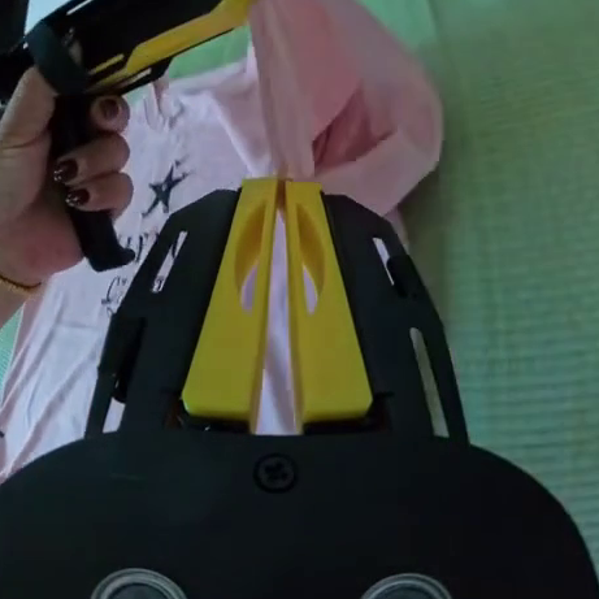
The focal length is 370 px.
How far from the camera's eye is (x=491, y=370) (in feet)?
0.69

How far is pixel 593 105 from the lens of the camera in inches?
7.69

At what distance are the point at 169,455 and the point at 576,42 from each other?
0.38m

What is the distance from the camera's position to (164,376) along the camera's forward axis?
6.8 cm

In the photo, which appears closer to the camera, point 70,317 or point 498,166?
point 498,166

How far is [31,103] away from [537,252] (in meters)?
0.29

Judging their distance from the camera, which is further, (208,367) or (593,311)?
(593,311)

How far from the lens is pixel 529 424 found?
0.625 feet

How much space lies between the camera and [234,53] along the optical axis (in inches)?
18.19

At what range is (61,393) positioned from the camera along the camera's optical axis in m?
0.43

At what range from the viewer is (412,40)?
29.6cm

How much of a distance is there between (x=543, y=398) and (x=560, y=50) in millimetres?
270

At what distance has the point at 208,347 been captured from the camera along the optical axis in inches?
2.88

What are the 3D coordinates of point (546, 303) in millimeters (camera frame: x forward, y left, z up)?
(200, -151, -11)

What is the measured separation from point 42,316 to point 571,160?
0.72 metres

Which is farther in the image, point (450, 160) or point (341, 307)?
point (450, 160)

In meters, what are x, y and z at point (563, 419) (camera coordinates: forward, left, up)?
(0.181, -0.149, -0.079)

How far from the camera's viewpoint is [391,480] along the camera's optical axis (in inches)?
2.15

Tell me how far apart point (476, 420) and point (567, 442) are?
57mm

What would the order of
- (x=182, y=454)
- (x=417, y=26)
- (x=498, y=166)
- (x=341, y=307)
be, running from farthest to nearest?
(x=417, y=26) > (x=498, y=166) > (x=341, y=307) > (x=182, y=454)

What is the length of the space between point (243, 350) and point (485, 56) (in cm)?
33.2

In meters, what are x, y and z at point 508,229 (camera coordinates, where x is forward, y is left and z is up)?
(0.221, -0.141, 0.039)

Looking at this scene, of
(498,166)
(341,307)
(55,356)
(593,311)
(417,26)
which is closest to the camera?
(341,307)
